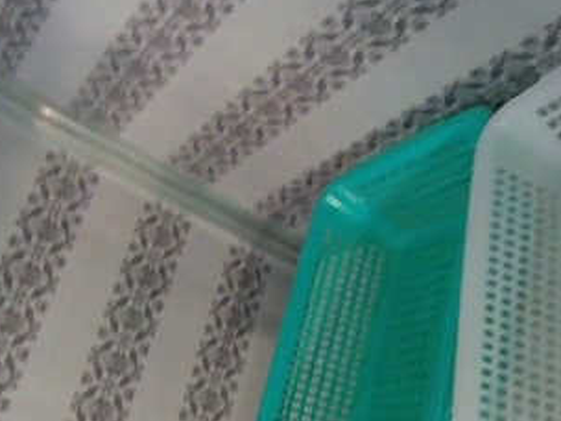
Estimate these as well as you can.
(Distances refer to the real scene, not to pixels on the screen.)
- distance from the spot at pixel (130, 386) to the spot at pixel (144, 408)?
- The segment joining the spot at pixel (130, 386) and the spot at pixel (144, 408) has a length of 3.3 centimeters.
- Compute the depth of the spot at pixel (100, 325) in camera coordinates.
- The distance from the camera to the spot at pixel (100, 325) is 87.6 centimeters.
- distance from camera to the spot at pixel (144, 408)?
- The spot at pixel (144, 408) sits 87.4 centimeters from the camera.
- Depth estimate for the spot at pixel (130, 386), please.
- The distance from the camera to the spot at pixel (130, 386) is 87.2 centimeters.
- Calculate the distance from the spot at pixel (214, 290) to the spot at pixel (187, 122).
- The 3D distance between the spot at pixel (214, 290) and the spot at pixel (187, 122) comes to 23.5 centimeters.
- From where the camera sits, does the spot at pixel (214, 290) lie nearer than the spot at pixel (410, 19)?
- No.
